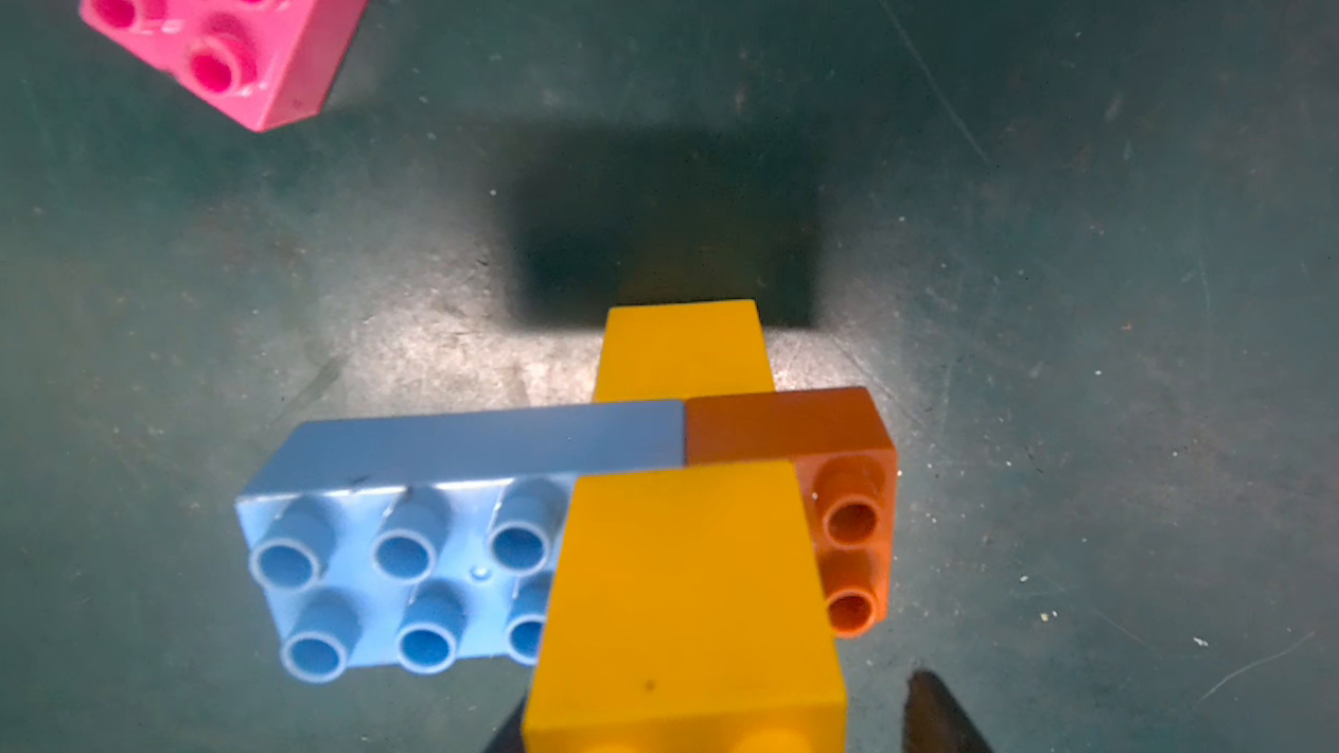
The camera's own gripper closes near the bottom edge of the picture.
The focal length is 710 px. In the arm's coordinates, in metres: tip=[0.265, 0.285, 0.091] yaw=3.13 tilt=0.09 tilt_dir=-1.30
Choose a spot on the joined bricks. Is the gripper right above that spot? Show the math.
Joined bricks: at (676, 571)
Spot straight below the gripper: (721, 723)
Gap right in the image ~ -0.005 m
Gap up in the image ~ 0.025 m
Image right, in the arm's axes = (cos(yaw), sin(yaw)) = (cos(3.13), sin(3.13)) = (-1.000, 0.012)
Image up, in the arm's axes = (-sin(yaw), cos(yaw)) = (-0.012, -1.000)
Move = gap right * image right + gap up * image up = -0.005 * (-1.000, 0.012) + 0.025 * (-0.012, -1.000) = (0.005, -0.025) m
New position = tip + move = (0.265, 0.285) + (0.005, -0.025) = (0.270, 0.260) m
Length of the move = sqrt(0.005**2 + (-0.025)**2) = 0.025 m
Lined up (within 0.02 m)? 0.025 >= 0.02, so no
